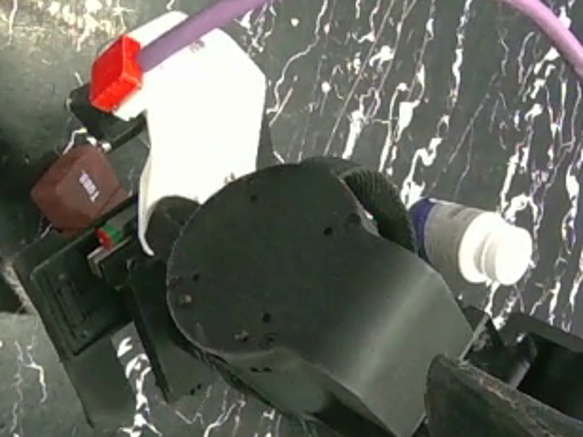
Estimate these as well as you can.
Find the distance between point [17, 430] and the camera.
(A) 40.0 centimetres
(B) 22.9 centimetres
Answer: (A)
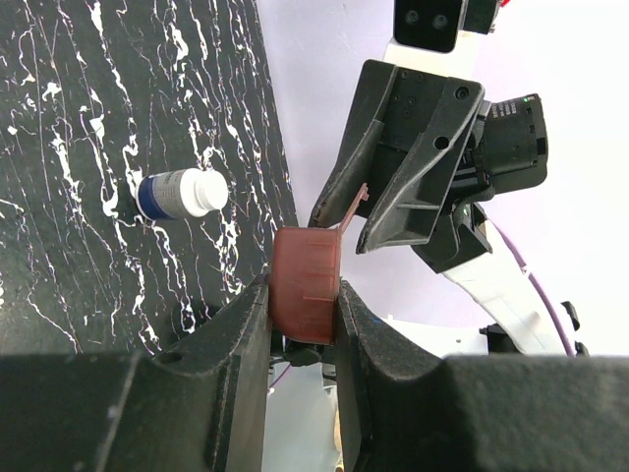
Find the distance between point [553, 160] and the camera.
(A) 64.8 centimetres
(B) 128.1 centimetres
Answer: (A)
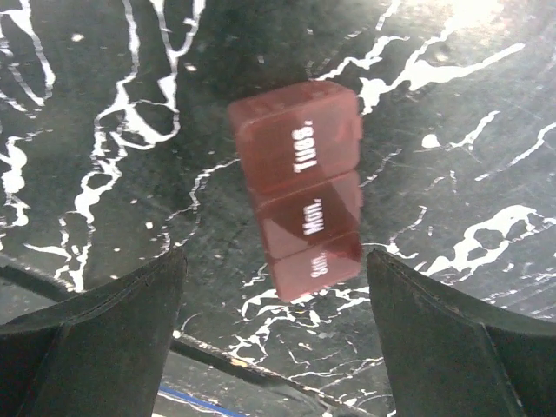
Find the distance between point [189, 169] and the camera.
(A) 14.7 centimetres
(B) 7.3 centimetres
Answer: (A)
